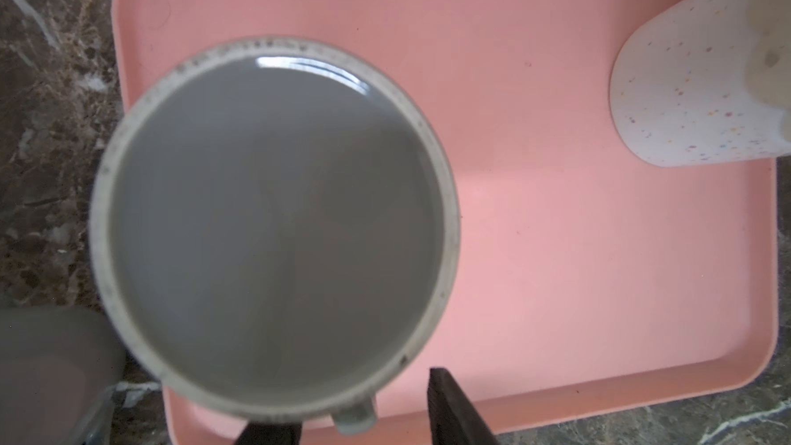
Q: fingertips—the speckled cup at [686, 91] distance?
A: Straight-line range from the fingertips to the speckled cup at [686, 91]: 20.0 cm.
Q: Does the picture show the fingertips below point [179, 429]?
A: No.
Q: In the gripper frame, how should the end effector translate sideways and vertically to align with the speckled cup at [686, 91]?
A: The in-plane displacement from the gripper axis to the speckled cup at [686, 91] amounts to 16.1 cm right and 7.3 cm up.
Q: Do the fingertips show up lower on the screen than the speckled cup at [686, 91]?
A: Yes.
